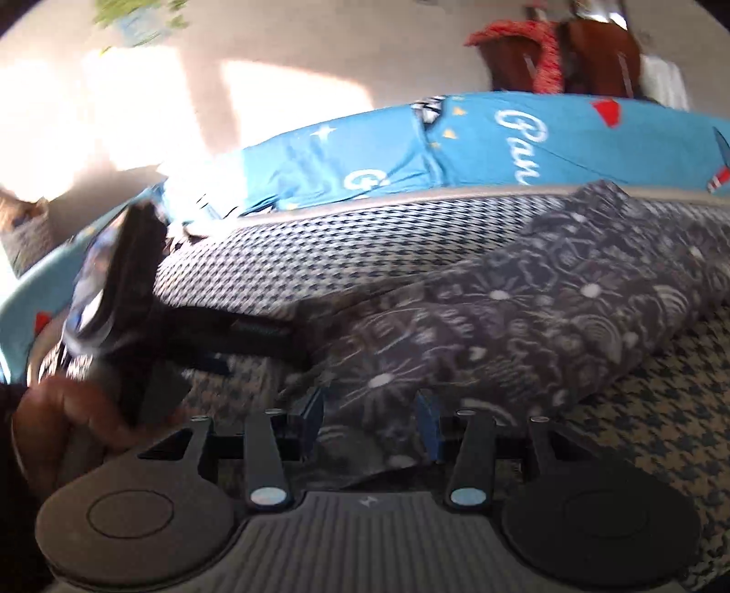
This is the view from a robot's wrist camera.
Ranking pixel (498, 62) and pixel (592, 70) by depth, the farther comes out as pixel (498, 62).
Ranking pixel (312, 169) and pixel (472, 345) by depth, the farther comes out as pixel (312, 169).
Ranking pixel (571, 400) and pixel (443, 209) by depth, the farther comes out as pixel (443, 209).
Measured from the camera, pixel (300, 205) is 64.6 cm away.
